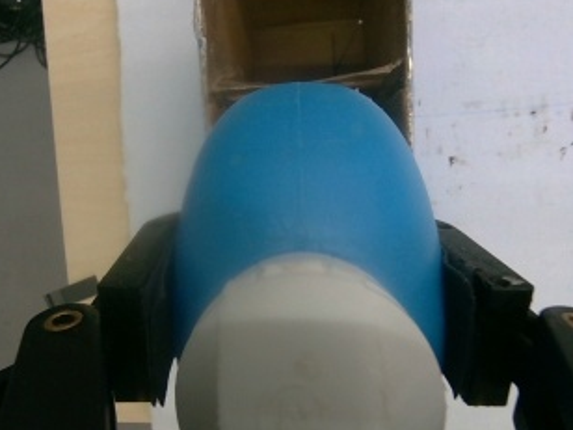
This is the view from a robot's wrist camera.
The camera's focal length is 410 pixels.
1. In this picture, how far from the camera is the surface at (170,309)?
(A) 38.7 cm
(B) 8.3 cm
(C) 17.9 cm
(B)
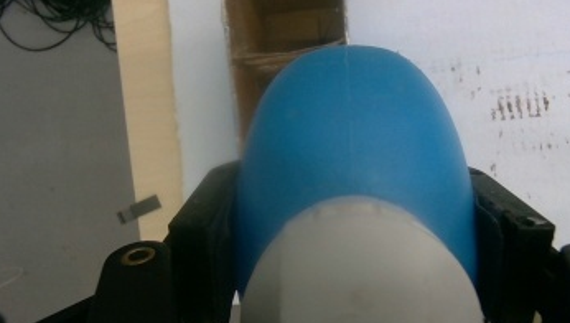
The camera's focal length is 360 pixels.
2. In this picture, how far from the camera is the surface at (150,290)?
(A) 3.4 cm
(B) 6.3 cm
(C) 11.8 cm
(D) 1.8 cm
(B)
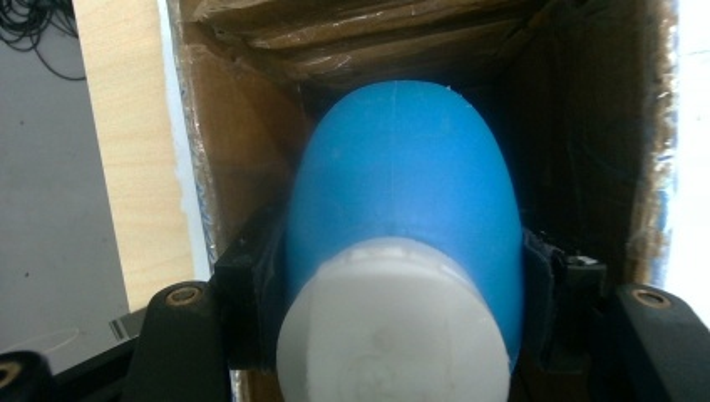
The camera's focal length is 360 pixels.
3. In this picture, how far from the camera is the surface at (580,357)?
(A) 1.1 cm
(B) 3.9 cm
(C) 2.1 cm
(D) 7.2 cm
(D)
